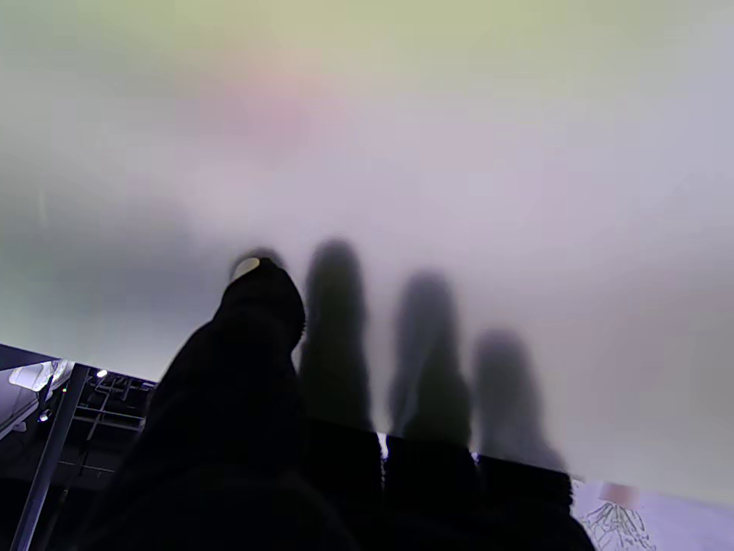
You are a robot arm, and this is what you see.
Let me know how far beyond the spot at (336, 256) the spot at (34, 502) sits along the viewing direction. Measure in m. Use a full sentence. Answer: The depth offset of the spot at (34, 502) relative to the spot at (336, 256) is 0.734 m.
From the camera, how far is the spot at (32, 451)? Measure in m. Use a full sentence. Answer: From the lens, the spot at (32, 451) is about 4.116 m away.
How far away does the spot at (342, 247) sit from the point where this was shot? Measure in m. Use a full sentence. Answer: By my estimate, the spot at (342, 247) is 0.120 m from the camera.
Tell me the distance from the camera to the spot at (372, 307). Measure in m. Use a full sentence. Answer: The spot at (372, 307) sits 0.124 m from the camera.
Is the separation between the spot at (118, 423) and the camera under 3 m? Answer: nope
